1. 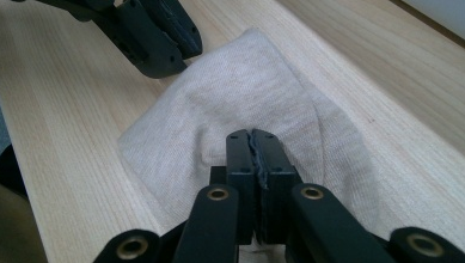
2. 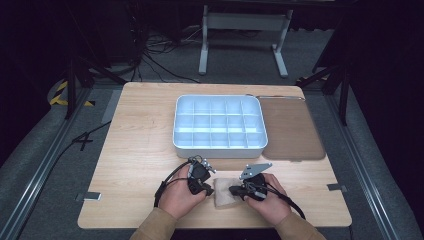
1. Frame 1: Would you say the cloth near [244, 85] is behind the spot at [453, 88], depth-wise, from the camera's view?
no
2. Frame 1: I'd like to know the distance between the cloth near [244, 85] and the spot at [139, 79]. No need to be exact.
8 centimeters
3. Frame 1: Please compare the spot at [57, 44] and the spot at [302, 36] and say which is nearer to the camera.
the spot at [302, 36]
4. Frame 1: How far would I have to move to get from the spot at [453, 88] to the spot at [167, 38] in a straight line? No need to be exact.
14 centimeters
